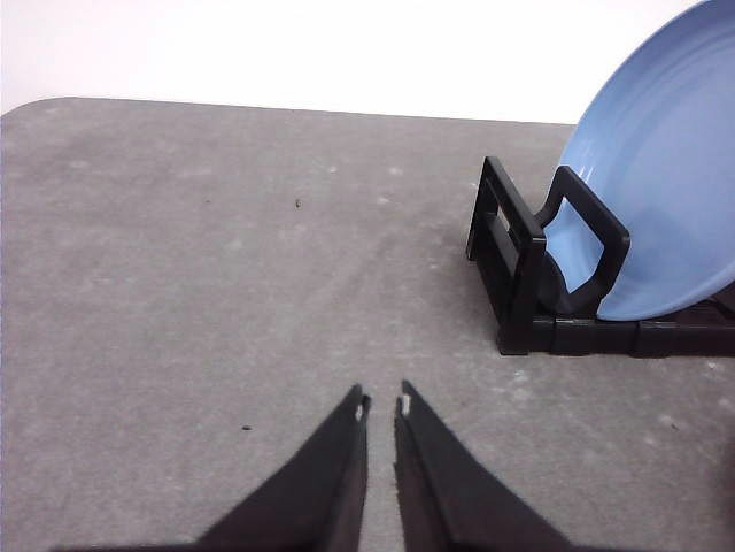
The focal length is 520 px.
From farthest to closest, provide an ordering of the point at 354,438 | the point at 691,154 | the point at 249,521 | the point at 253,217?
the point at 253,217, the point at 691,154, the point at 354,438, the point at 249,521

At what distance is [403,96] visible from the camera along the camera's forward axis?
70.1 centimetres

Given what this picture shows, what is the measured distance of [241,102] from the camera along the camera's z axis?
2.290 ft

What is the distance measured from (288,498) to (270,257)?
0.319 metres

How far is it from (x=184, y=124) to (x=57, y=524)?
1.668 ft

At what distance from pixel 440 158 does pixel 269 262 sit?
11.19 inches

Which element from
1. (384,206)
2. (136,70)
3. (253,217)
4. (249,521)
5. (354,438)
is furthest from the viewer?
(136,70)

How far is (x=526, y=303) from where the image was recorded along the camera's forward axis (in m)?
0.297

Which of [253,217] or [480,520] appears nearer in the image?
[480,520]

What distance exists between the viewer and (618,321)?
309mm

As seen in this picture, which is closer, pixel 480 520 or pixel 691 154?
pixel 480 520

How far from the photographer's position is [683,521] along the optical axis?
0.228 metres

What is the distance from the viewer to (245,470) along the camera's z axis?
0.765 feet

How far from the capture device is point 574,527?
0.222 m

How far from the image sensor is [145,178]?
0.485 m

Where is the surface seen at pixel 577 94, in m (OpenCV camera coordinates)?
(0.263, -0.244, 0.709)

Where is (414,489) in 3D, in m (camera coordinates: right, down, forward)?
(0.005, 0.037, 0.091)

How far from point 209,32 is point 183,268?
0.416m

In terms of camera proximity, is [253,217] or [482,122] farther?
[482,122]

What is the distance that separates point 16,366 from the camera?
0.277 metres

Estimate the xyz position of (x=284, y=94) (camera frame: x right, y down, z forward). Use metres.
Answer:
(-0.130, -0.239, 0.694)

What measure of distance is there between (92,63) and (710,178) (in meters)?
0.698

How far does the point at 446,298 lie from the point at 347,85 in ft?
1.426
